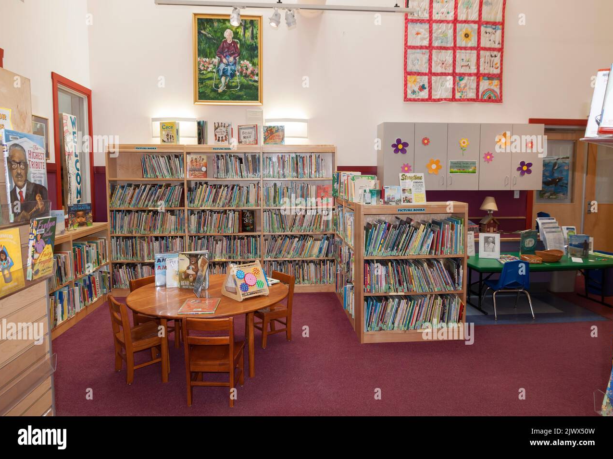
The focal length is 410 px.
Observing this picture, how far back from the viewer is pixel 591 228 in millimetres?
7101

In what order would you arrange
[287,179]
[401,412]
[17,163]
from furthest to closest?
[287,179], [401,412], [17,163]

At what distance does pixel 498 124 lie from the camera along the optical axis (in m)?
6.19

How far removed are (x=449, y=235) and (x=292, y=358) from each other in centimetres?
202

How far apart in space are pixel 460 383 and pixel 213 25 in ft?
18.9

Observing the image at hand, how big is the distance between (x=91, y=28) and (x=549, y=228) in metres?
7.21

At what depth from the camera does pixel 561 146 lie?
22.8 feet

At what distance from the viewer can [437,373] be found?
12.0ft

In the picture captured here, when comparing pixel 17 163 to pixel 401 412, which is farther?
pixel 401 412

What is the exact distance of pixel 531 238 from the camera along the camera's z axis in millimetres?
5650

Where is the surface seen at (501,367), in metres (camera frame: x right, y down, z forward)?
(1.78, 1.26, 3.78)

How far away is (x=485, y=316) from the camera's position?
516 cm

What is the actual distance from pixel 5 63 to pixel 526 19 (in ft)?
23.7

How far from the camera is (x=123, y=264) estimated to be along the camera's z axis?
240 inches

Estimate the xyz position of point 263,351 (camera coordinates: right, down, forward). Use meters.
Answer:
(-0.43, 1.23, 4.16)

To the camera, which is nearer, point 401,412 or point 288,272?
point 401,412

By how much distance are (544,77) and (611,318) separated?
12.9 feet

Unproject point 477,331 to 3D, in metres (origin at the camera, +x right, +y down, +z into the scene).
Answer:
(1.93, 1.15, 4.66)

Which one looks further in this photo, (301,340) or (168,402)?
(301,340)

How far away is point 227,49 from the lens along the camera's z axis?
6202 mm

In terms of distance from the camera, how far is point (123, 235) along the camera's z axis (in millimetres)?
5932

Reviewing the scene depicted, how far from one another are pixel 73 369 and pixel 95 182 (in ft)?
10.9

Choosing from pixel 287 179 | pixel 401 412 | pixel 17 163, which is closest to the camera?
pixel 17 163
